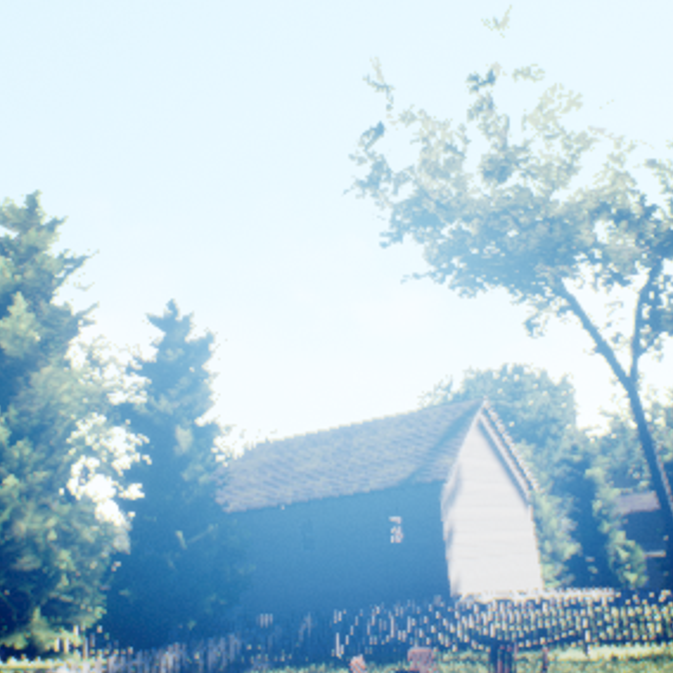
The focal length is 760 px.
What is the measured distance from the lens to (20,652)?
19.6 m

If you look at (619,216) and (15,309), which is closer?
(15,309)

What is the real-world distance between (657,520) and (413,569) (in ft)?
155

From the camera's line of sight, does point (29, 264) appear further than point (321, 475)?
No

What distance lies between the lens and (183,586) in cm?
2537

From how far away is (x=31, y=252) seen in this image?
22407 millimetres

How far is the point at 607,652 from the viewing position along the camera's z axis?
20552mm

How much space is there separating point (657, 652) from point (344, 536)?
64.5 ft

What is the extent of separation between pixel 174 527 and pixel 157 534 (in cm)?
58

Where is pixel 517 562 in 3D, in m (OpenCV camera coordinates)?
(9.28, 11.43, 39.70)

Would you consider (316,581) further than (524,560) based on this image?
No

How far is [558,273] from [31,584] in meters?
23.7

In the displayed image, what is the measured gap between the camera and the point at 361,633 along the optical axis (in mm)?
24191

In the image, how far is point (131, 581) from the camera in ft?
85.8

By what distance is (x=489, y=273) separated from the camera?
35.1 m

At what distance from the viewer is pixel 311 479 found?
40.4m

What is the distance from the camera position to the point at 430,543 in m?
34.6

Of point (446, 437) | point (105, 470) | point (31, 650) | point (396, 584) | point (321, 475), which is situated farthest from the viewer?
point (105, 470)

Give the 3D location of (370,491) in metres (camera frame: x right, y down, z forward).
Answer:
(1.64, 7.20, 36.39)

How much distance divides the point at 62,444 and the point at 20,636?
16.5 ft

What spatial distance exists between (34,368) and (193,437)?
21.2ft

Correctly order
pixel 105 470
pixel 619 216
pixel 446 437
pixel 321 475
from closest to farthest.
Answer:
1. pixel 619 216
2. pixel 446 437
3. pixel 321 475
4. pixel 105 470

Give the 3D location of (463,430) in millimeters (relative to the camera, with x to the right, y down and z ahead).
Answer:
(6231, 4492, 37573)
